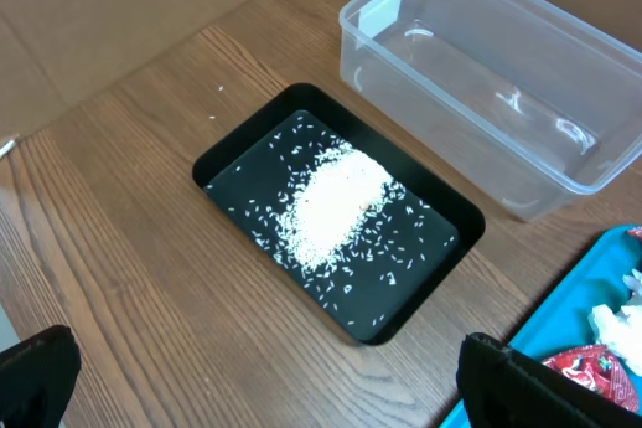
Query: What's the sideways correction so the jaws line up with the teal tray seen at (555, 330) in millimeters?
Result: Right 277 millimetres
Query: left or right for the black tray seen at (238, 166)
Result: Left
Query: State whether the red wrapper seen at (585, 364) appears left or right of the gripper.
Result: Right
Query: Along the approach direction, how far must the gripper still advance to reach the black tray seen at (238, 166) in millimeters?
Result: 381 millimetres
Query: How far ahead, along the approach direction, is the red wrapper seen at (585, 364) from the gripper fingers in millimeters?
Result: 187 millimetres
